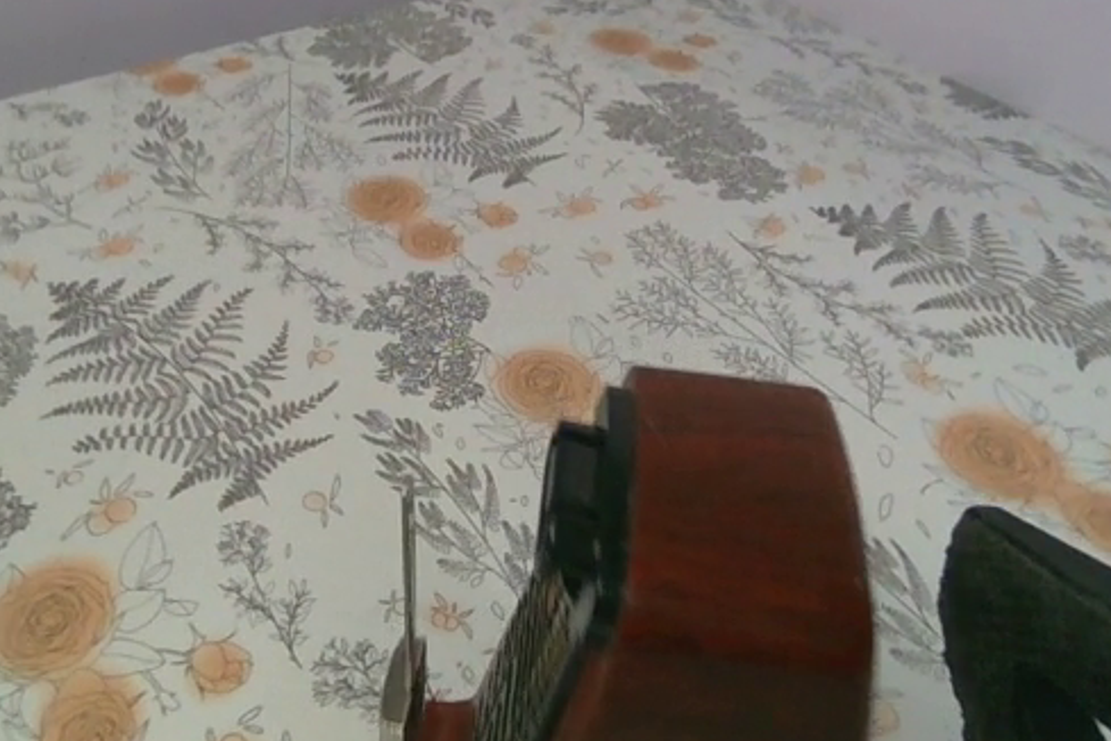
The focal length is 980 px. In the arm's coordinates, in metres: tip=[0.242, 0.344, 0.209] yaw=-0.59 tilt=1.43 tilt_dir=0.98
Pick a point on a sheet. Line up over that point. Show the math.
Sheet: pixel (496, 192)
Spot straight below the gripper: below the image
Offset right in the image ≈ 0.016 m
Offset up in the image ≈ 0.368 m
Image right, in the arm's axes = (cos(yaw), sin(yaw)) = (cos(-0.59), sin(-0.59)) = (0.831, -0.556)
Image up, in the arm's axes = (-sin(yaw), cos(yaw)) = (0.556, 0.831)
Move = offset right × image right + offset up × image up = 0.016 × (0.831, -0.556) + 0.368 × (0.556, 0.831) = (0.218, 0.297) m
Goal = tip + move = (0.242, 0.344) + (0.218, 0.297) = (0.460, 0.641) m
Length of the move = √(0.218² + 0.297²) = 0.368 m
Lined up already (within 0.02 m)? 0.368 ≥ 0.02, so no
